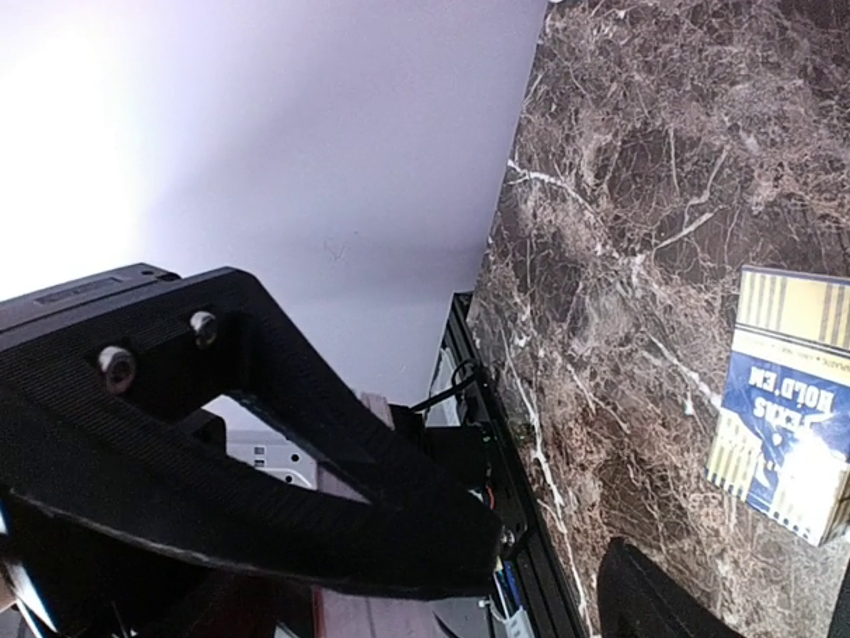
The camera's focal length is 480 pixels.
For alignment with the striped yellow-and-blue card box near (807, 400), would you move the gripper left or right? right
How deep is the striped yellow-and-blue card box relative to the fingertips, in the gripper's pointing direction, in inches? 1.8
